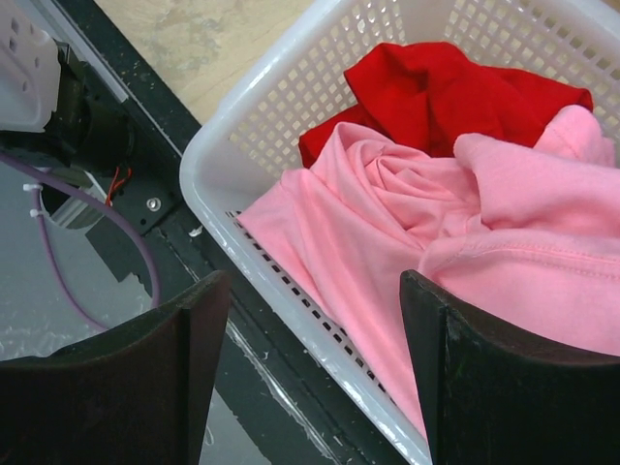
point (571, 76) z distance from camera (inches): 9.9
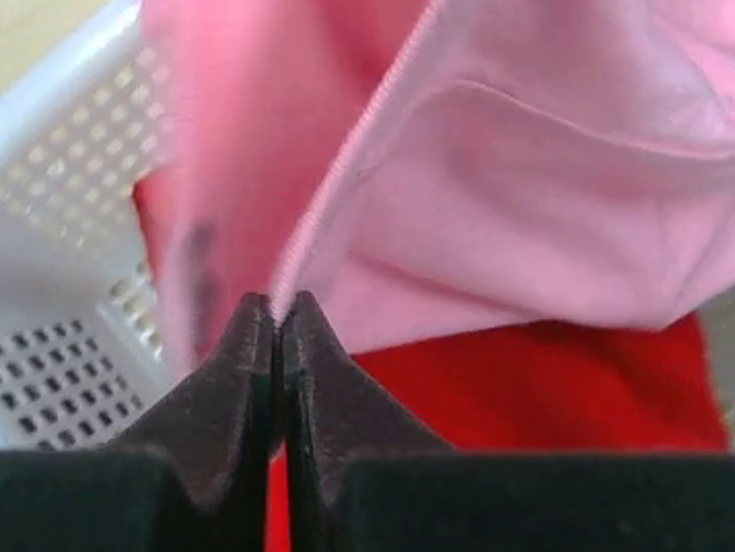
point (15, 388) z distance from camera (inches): 10.8
